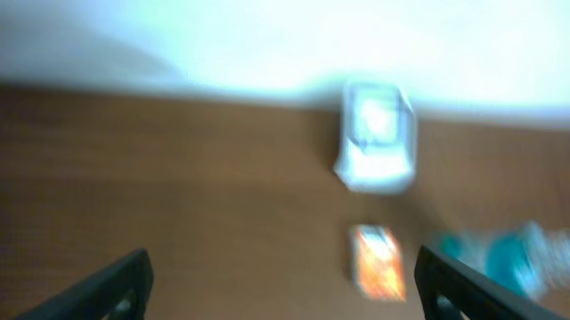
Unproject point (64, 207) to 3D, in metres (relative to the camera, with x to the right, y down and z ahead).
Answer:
(-0.300, 0.063, 0.386)

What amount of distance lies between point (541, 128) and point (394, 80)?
0.292 meters

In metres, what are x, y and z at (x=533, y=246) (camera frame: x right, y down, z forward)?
(0.249, 0.086, 0.287)

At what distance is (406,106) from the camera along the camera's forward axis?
405 millimetres

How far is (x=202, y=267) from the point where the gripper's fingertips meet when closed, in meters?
0.320

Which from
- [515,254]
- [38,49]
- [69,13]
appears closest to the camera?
[515,254]

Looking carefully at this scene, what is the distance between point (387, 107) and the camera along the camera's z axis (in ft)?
1.312

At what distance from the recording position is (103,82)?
0.460m

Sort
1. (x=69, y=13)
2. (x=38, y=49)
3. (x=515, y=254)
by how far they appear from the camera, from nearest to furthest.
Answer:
(x=515, y=254)
(x=69, y=13)
(x=38, y=49)

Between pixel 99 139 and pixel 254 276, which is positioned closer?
pixel 254 276

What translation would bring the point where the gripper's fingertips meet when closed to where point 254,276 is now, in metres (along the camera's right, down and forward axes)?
(-0.041, 0.119, 0.284)

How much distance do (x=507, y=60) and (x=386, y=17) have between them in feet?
0.726

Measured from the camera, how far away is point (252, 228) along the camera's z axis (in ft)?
1.317

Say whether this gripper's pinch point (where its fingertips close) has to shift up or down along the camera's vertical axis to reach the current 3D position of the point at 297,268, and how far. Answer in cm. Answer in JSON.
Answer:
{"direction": "down", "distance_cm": 11.2}

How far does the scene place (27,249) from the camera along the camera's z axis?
1.194 feet

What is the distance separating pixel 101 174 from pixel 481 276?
45.6cm

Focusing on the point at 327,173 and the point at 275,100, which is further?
the point at 275,100

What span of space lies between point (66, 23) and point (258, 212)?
0.349 metres

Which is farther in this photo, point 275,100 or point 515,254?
point 275,100

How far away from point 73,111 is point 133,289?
1.527 ft

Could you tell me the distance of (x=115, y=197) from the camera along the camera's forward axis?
1.303 feet

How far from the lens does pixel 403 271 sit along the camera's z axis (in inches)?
15.72

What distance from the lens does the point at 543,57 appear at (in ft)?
1.398

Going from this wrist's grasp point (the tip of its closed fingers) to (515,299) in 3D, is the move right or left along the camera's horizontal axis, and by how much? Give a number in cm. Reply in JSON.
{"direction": "right", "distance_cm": 5.3}

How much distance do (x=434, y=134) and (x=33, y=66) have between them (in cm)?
64.5

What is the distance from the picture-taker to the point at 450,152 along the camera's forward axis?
1.564ft

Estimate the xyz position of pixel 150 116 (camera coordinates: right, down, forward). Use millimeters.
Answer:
(-211, -68, 445)
